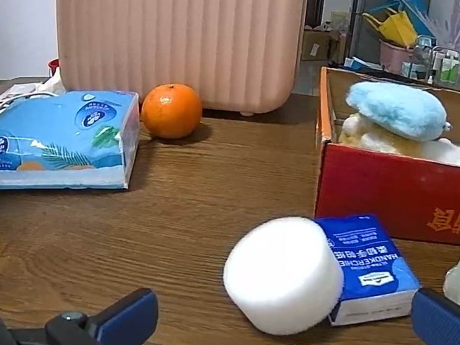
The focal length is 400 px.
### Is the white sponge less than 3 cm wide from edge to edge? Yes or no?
no

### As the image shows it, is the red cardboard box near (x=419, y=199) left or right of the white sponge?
right

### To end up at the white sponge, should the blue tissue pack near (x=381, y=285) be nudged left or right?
left

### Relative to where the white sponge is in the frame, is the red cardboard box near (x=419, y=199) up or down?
up

